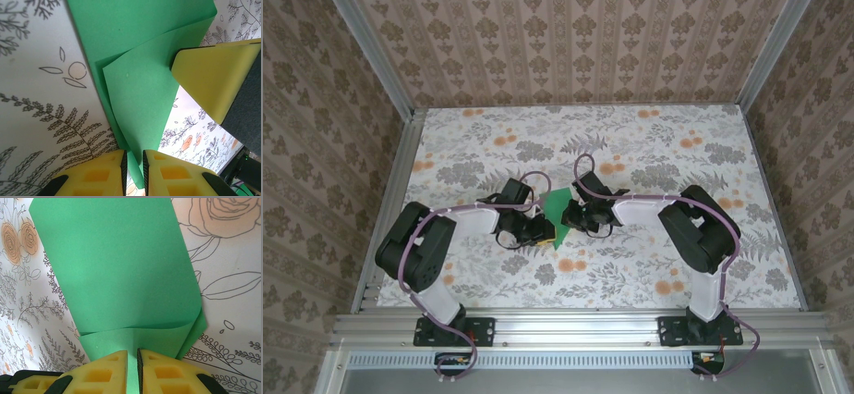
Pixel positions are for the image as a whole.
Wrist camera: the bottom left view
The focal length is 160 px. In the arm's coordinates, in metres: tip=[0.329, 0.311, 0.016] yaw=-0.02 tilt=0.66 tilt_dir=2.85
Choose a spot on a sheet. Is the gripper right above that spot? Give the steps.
Sheet: pixel (114, 271)
Where the gripper would land: (136, 354)
Error right in the picture ≈ -0.013 m
Error up in the picture ≈ 0.049 m
Picture right, in the arm's axes = (cos(yaw), sin(yaw)) = (cos(-0.02), sin(-0.02)) = (1.000, -0.020)
Picture up, in the arm's axes = (-sin(yaw), cos(yaw)) = (0.020, 1.000)
Move = error right · picture right + error up · picture up = -0.013 · (1.000, -0.020) + 0.049 · (0.020, 1.000) = (-0.012, 0.049) m
New position = tip + move = (0.329, 0.311) + (-0.012, 0.049) = (0.317, 0.360) m
Length of the move = √((-0.012)² + 0.049²) = 0.050 m
Lined up (within 0.02 m)? 0.050 ≥ 0.02, so no
